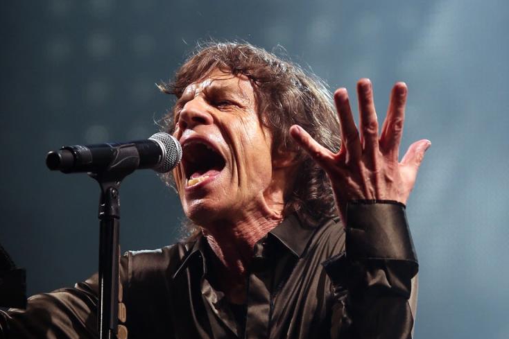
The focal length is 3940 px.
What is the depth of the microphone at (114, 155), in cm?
519.9
